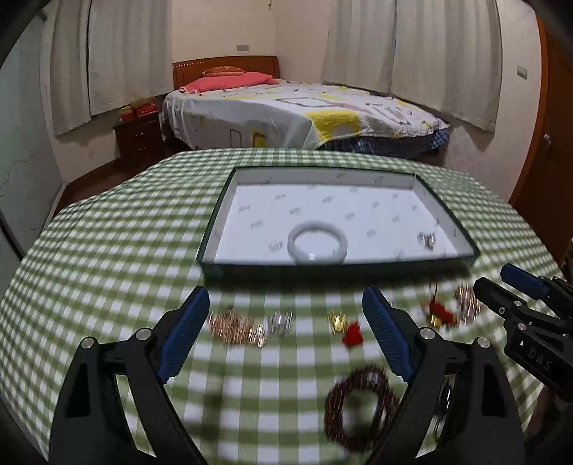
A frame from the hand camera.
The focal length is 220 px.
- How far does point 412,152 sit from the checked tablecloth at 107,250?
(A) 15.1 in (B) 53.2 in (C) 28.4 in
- (B) 53.2 in
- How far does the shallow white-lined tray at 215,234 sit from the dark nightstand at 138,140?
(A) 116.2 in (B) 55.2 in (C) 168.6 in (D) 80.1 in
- (D) 80.1 in
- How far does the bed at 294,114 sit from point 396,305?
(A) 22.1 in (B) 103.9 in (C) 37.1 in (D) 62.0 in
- (A) 22.1 in
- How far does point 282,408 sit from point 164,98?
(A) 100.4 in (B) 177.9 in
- (A) 100.4 in
